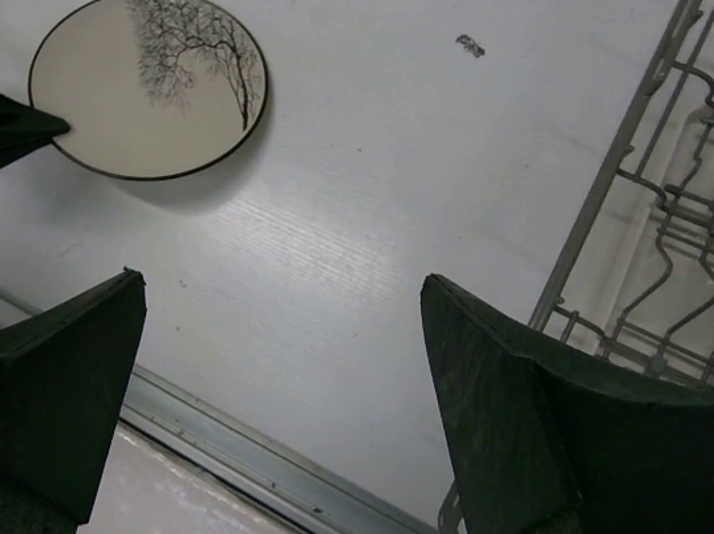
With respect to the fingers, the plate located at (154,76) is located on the left.
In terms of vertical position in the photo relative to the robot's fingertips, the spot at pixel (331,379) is further down.
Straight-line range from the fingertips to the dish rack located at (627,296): 31.4 centimeters.
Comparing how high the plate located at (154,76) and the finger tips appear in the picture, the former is higher.
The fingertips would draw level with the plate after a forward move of 34.5 centimeters.
